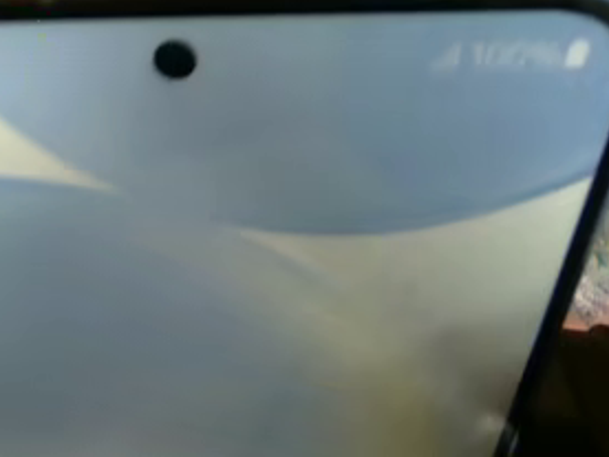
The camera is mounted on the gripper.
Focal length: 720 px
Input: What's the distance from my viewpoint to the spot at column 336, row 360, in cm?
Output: It's about 7.4 centimeters away.
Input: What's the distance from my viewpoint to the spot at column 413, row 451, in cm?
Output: It's about 8.6 centimeters away.
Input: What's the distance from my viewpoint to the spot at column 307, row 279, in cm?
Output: It's about 6.7 centimeters away.
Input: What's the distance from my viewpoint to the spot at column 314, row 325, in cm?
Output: It's about 7.0 centimeters away.
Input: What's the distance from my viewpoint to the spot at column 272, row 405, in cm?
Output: It's about 7.7 centimeters away.
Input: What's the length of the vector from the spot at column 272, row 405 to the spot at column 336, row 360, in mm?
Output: 9 millimeters or so.
